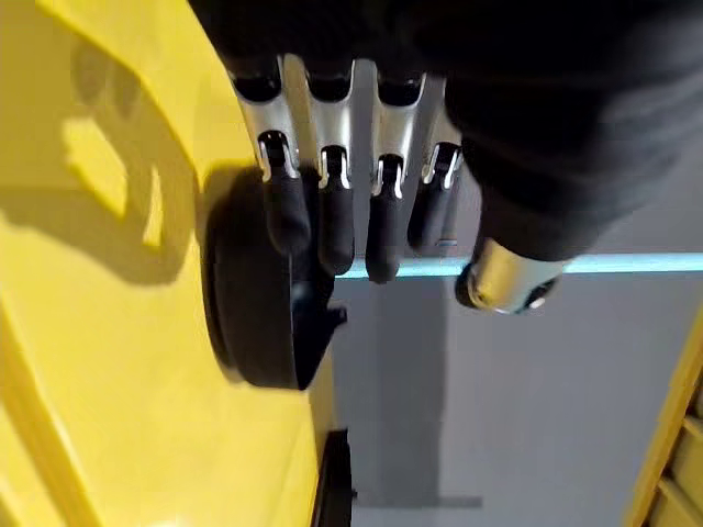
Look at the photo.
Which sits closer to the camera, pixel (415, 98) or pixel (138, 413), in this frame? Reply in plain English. Pixel (415, 98).
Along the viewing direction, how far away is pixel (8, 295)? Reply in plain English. The camera is 3.3 inches from pixel (8, 295).
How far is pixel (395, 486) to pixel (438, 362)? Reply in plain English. Roughly 17.8 inches in a straight line.
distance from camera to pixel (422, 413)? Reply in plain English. The camera is 39.5 inches from pixel (422, 413).
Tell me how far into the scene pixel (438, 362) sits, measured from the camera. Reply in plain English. 37.6 inches, roughly.
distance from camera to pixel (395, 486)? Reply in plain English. The depth is 42.7 inches.
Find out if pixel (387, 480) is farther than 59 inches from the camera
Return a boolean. false
